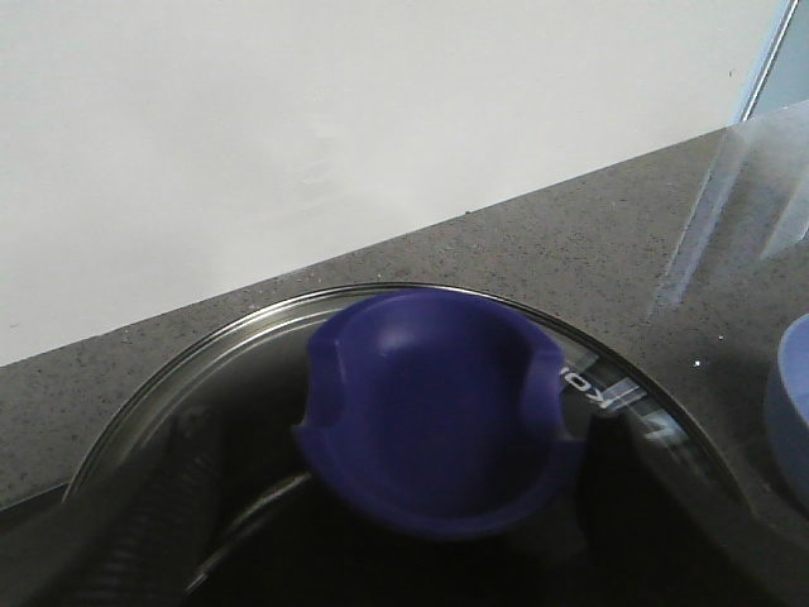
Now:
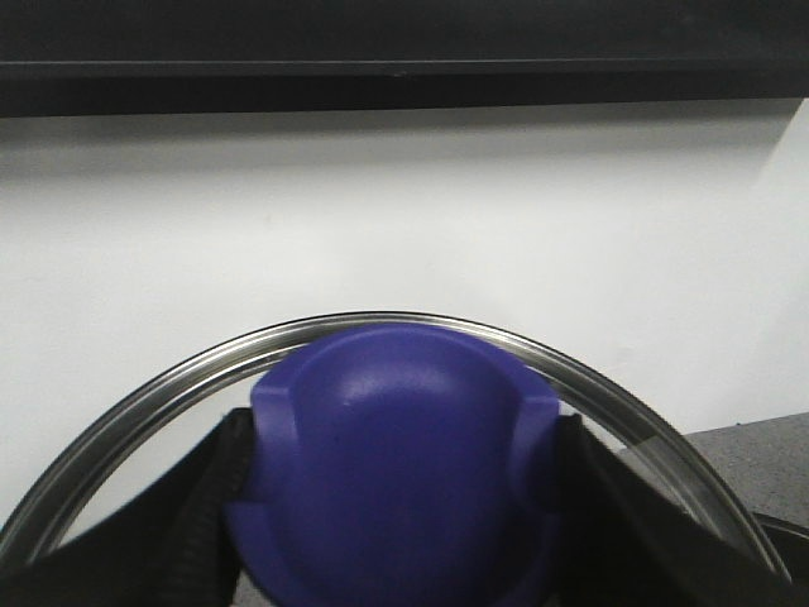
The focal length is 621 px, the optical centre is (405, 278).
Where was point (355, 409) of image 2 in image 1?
moved
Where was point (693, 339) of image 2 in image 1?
[402, 118]
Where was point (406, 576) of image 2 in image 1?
moved
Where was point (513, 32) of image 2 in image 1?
out of view
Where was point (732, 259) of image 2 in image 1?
[432, 9]
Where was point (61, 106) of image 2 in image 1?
out of view
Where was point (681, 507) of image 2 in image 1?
on the gripper
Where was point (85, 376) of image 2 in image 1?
out of view
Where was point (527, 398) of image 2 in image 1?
moved
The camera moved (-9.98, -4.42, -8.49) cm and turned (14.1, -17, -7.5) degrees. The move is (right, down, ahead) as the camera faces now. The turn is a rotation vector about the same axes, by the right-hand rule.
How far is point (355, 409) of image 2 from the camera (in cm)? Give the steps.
Match in image 1: it moved, so can't triangulate
Depth ≈ 11.4 cm
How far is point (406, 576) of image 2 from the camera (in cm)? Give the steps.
Match in image 1: it moved, so can't triangulate
Depth ≈ 9.5 cm
